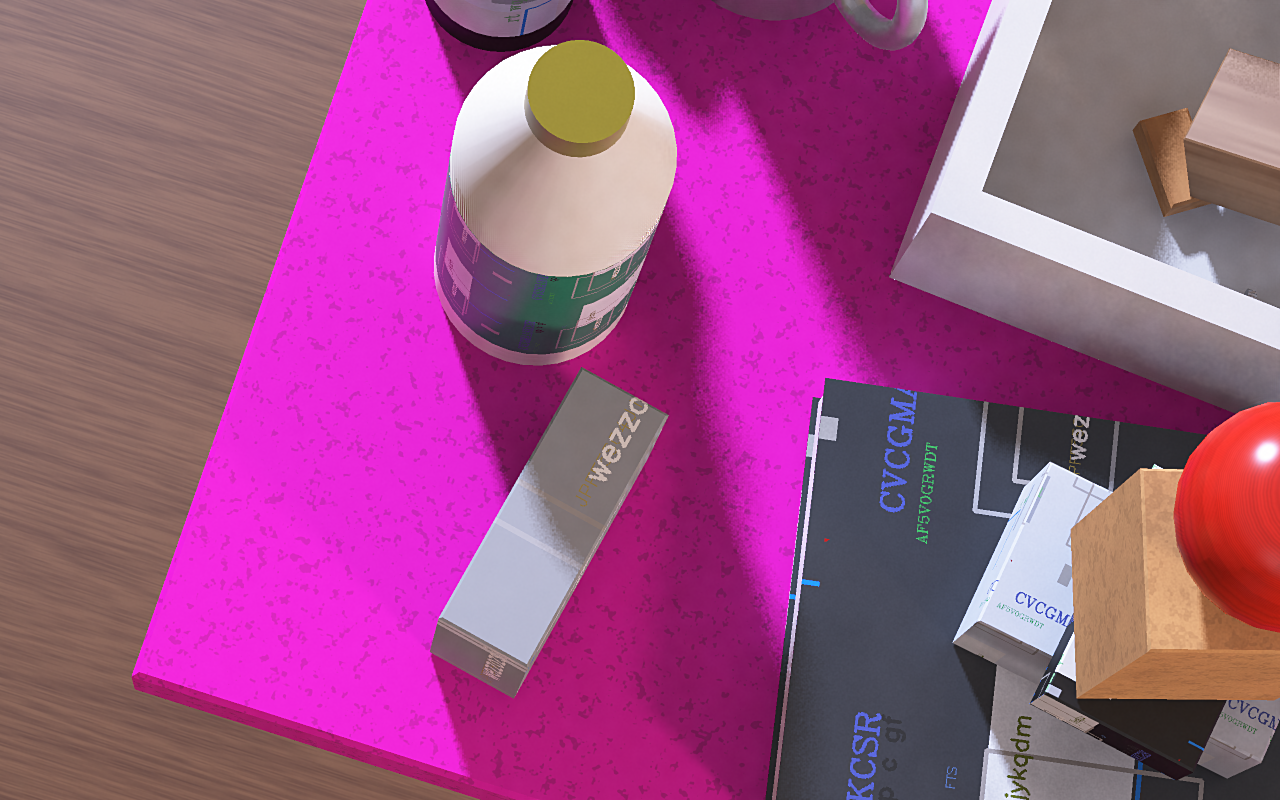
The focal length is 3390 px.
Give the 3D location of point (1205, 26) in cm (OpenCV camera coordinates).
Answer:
(19.2, -12.7, 115.2)

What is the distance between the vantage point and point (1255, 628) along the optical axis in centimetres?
92.5

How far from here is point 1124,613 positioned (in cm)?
94.8

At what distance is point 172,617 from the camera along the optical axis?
3.515 ft

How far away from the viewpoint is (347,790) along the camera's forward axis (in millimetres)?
1710

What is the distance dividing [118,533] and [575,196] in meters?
0.81

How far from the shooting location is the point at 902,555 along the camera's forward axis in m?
1.07

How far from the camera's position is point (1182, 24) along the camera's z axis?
1.15m

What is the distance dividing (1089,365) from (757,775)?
178 mm

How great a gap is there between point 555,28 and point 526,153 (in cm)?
18.0

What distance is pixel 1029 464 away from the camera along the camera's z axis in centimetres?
108.4

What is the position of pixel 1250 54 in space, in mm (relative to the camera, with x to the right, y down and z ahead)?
(208, -117, 1151)

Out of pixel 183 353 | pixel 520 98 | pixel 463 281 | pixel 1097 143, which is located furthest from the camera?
pixel 183 353

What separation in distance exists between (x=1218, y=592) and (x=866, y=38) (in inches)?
11.12

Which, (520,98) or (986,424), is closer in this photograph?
(520,98)

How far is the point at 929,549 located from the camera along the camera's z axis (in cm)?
107.4

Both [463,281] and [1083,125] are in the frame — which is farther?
[1083,125]

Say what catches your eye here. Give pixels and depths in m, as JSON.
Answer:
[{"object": "box", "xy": [547, 532], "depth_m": 1.025}]
